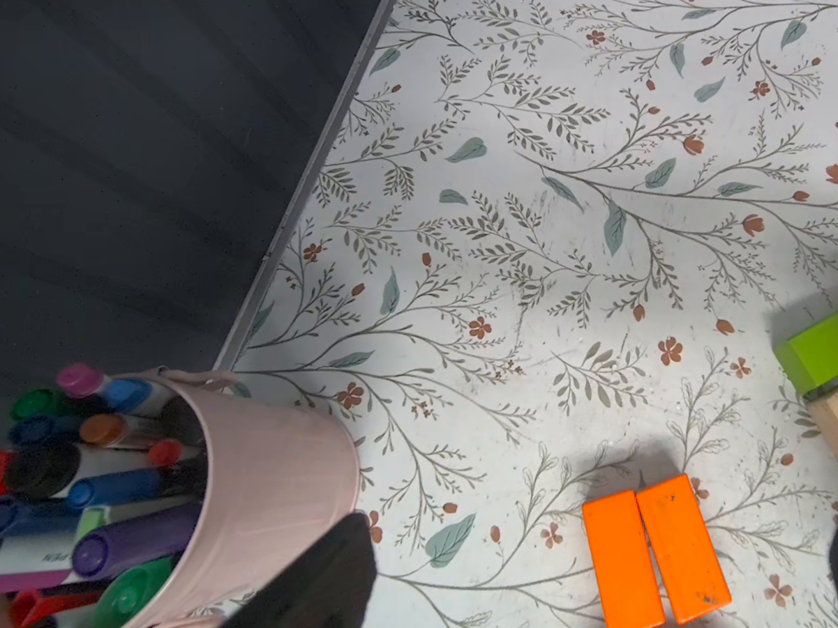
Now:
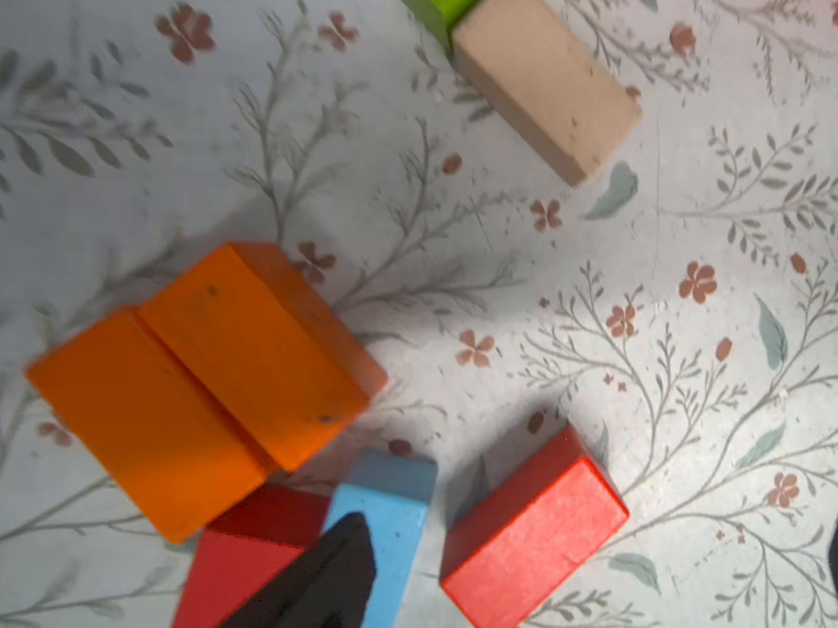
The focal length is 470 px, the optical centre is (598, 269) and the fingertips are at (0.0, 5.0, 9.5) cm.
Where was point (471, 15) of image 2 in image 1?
out of view
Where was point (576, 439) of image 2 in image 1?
out of view
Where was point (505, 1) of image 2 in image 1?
out of view
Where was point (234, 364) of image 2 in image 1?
[672, 544]
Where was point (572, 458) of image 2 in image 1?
out of view
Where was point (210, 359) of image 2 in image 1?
[661, 536]
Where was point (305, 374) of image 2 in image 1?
[704, 566]
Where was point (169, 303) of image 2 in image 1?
[652, 496]
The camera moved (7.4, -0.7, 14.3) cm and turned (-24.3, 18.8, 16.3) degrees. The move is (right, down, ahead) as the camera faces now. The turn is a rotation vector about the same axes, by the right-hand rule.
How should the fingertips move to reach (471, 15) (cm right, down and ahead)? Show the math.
Match in image 1: out of view, so can't triangulate
Estimated depth ≈ 14.6 cm
Right of the camera ≈ -4.0 cm
Down from the camera ≈ -7.4 cm
From the fingertips = (right, down, depth) - fingertips = (-4.0, -7.4, 14.6) - (0.0, 5.0, 9.5) = (-4.0, -12.4, 5.1) cm
Between the fingers? no
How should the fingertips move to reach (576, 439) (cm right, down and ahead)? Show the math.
Match in image 1: out of view, so can't triangulate
Estimated depth ≈ 17.1 cm
Right of the camera ≈ -0.8 cm
Down from the camera ≈ 5.8 cm
From the fingertips = (right, down, depth) - fingertips = (-0.8, 5.8, 17.1) - (0.0, 5.0, 9.5) = (-0.8, 0.8, 7.6) cm
Between the fingers? no
